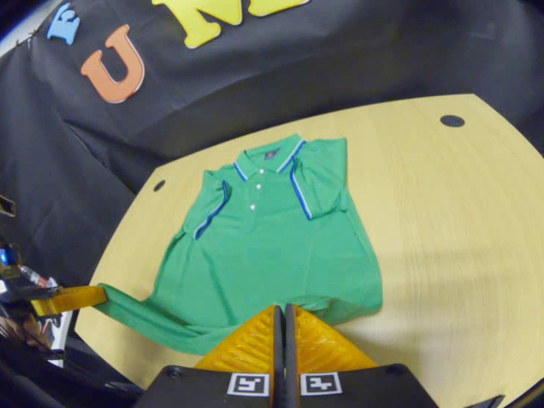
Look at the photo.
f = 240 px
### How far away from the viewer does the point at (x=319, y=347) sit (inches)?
3.5

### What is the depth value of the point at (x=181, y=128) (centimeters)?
70.7

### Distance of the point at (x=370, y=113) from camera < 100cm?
Yes.

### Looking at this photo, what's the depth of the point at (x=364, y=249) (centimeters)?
27.9

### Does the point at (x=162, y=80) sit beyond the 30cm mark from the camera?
Yes.

